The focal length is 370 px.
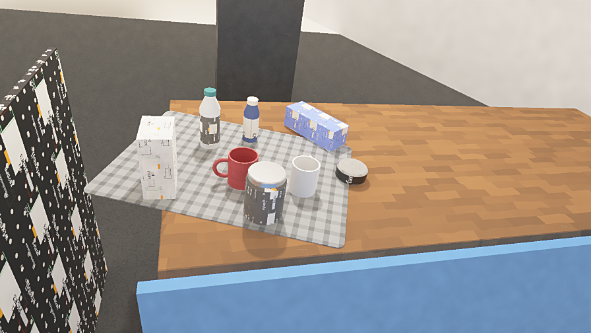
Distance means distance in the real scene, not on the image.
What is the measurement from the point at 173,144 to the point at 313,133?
1.529ft

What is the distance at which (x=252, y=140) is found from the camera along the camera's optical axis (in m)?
1.08

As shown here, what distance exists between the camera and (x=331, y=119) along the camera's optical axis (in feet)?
3.71

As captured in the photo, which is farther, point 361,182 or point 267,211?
point 361,182

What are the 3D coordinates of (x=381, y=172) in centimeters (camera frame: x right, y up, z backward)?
(24.6, -1.8, -105.5)

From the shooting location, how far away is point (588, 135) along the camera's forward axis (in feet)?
4.88

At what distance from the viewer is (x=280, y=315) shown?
1.983 feet

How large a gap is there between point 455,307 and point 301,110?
0.69 meters

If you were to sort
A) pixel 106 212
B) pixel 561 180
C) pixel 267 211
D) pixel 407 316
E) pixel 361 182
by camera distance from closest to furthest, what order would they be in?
pixel 407 316
pixel 267 211
pixel 361 182
pixel 561 180
pixel 106 212

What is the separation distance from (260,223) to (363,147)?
499mm

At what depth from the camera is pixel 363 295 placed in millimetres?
627

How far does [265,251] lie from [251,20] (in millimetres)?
1989

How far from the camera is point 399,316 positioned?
0.70 meters

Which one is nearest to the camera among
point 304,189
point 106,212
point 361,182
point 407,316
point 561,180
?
point 407,316

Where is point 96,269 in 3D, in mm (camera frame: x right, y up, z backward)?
(-787, -409, -1463)

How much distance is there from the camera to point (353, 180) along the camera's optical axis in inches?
38.04

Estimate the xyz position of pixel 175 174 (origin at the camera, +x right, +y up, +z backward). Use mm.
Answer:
(-272, -19, -837)

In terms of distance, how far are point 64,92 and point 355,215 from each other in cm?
96.1

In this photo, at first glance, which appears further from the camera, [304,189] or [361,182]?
[361,182]

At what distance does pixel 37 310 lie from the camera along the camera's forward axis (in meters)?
0.91

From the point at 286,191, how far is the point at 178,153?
31.6cm

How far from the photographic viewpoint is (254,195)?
76.3 cm
